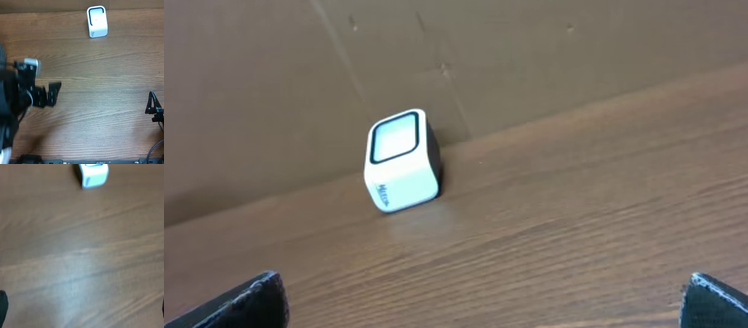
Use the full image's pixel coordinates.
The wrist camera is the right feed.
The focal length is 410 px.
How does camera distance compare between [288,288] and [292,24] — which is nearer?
[288,288]

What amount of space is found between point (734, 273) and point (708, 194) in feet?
0.306

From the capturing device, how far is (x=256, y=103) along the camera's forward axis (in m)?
0.716

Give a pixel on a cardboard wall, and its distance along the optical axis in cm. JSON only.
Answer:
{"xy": [588, 8], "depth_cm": 53.6}

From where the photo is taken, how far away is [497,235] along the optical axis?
1.376ft

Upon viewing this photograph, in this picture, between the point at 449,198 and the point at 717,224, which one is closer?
the point at 717,224

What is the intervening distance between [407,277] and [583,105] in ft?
1.187

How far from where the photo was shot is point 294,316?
0.442 metres

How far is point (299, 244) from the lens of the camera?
57.9 centimetres

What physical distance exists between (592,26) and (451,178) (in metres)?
0.287

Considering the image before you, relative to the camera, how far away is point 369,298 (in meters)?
0.416

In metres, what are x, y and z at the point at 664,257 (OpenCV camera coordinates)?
(0.162, 0.073, 0.310)

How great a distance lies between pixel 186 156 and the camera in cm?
80.8

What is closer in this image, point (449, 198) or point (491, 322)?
point (491, 322)

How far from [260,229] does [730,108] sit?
0.693m

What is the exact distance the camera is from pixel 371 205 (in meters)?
0.594

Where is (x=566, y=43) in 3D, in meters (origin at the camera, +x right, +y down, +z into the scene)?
(0.157, -0.172, 0.566)

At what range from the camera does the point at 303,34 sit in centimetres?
63.4
